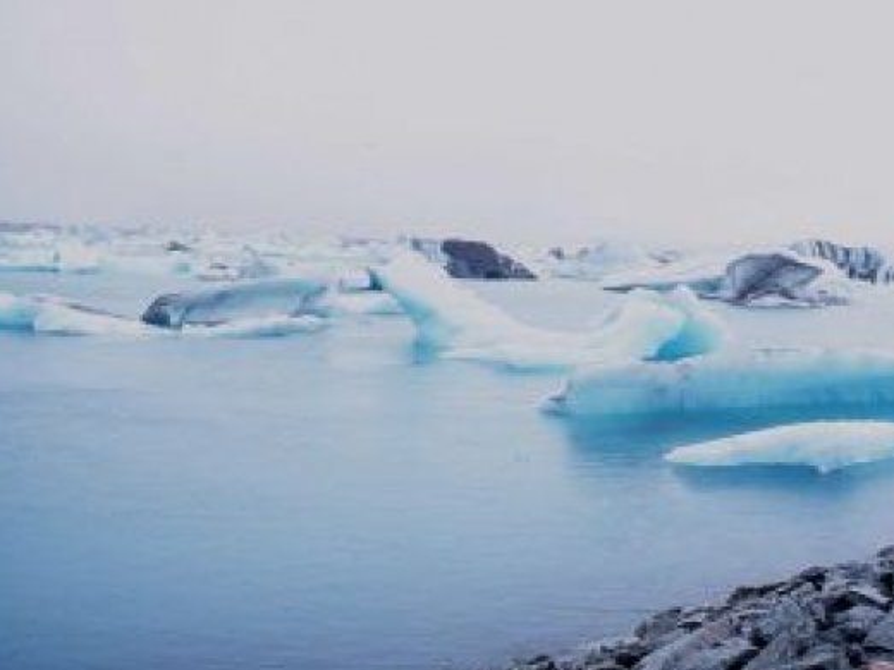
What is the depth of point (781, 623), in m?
2.969
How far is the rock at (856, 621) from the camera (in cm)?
275.6
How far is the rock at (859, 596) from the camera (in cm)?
301.8
